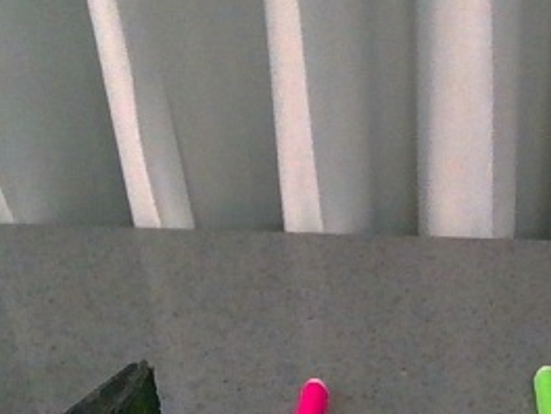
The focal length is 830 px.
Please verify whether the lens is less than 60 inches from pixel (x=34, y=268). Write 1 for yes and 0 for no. 1
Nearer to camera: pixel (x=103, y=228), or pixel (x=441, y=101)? pixel (x=441, y=101)
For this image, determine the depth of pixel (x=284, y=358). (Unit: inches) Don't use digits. twenty-one inches
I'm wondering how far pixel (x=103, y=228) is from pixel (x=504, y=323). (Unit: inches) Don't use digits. thirteen inches
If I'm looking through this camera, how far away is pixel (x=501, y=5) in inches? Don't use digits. twenty-two inches
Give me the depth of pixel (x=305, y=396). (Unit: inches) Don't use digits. nineteen inches
